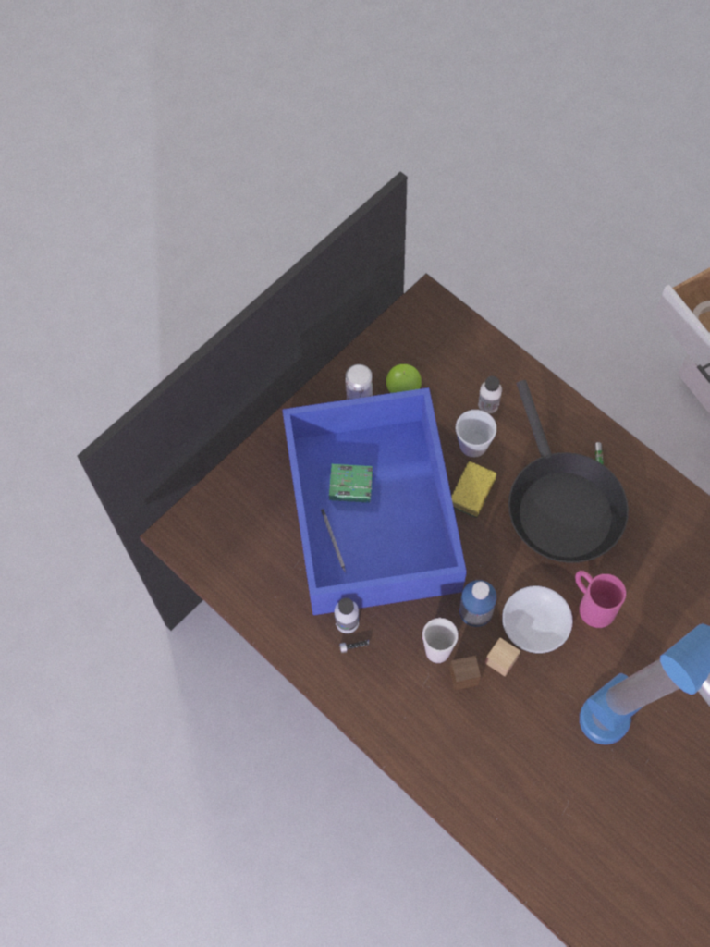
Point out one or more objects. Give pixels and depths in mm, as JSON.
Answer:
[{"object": "bottle", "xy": [347, 615], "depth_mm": 2421}, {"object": "mug", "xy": [600, 598], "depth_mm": 2514}]

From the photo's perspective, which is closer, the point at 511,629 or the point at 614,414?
the point at 511,629

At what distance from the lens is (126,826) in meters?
3.145

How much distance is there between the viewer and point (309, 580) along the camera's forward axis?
2419 mm

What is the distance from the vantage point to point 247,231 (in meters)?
3.853

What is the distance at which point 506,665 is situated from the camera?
95.29 inches

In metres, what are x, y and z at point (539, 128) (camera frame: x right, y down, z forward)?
(0.579, -1.084, 3.991)

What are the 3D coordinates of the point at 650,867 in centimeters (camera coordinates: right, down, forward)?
(53.7, 71.7, 230.9)

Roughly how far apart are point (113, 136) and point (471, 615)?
2282 millimetres

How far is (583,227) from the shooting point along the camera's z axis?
3836 millimetres

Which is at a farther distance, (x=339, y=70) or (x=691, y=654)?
(x=339, y=70)

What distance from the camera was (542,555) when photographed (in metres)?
2.510

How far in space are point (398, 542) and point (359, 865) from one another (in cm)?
97.2

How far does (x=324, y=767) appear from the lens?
10.481 ft

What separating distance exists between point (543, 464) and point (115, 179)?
6.441 ft

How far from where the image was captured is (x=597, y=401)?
11.800 ft

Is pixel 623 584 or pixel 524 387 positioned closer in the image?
pixel 623 584

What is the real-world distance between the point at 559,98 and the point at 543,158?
0.797 feet
